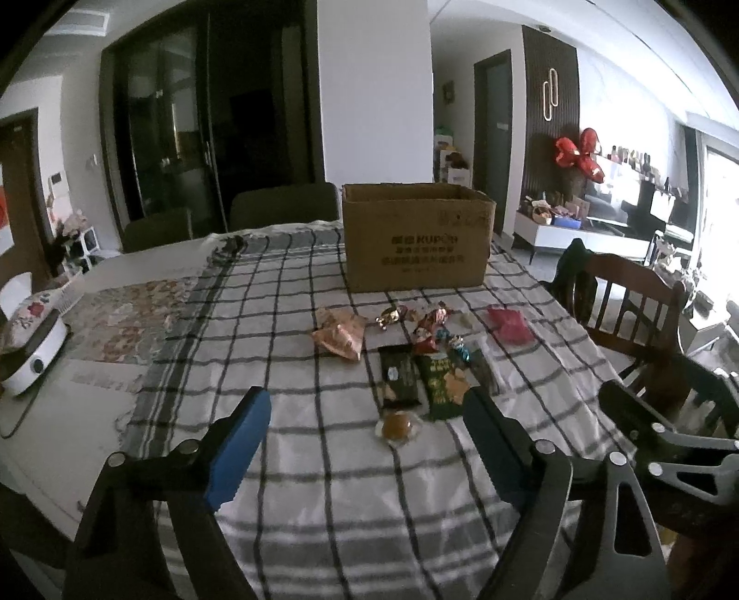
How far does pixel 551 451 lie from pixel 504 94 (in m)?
3.423

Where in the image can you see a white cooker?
(27, 350)

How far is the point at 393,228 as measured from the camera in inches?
15.63

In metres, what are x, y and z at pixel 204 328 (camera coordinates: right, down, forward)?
(-0.256, 0.023, 0.398)

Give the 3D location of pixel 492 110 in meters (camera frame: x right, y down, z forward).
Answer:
(1.461, -2.371, 2.434)

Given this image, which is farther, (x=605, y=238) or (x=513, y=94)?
(x=605, y=238)

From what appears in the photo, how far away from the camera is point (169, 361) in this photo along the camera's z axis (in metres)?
0.336

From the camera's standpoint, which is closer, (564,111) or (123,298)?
(123,298)

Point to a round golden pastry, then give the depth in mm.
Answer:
[396,427], 250 mm

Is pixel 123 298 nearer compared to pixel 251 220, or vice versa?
pixel 123 298

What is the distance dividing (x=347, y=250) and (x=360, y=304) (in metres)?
0.085

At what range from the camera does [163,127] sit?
118.3 cm

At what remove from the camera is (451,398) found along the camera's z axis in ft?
0.897

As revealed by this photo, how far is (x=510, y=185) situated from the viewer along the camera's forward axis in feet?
7.802

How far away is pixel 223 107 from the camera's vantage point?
1222mm

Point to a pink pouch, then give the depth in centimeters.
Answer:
(507,325), 34.8 centimeters

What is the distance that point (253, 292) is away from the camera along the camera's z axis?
481 millimetres

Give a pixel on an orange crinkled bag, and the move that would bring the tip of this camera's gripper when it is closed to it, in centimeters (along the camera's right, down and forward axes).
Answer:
[339, 334], offset (-3.1, -1.0, 20.1)

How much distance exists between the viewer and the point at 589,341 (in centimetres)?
32.6

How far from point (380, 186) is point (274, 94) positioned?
144.7 cm

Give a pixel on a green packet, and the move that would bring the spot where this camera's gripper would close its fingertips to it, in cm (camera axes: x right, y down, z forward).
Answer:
(444, 384), offset (8.3, 4.0, 15.7)

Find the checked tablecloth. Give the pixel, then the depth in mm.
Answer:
(276, 460), 229 mm

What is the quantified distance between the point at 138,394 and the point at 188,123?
1.784 meters
